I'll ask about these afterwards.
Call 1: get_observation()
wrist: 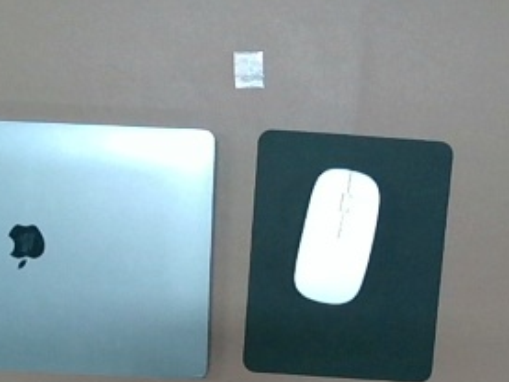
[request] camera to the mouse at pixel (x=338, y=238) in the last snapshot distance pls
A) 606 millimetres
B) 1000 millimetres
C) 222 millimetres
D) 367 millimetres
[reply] A
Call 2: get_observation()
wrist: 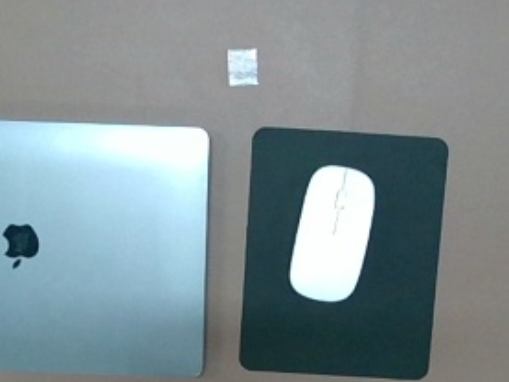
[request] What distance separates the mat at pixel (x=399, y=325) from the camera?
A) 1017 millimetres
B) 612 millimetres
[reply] B
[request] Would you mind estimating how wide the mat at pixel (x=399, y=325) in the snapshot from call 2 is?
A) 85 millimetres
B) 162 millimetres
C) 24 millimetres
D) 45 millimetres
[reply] B
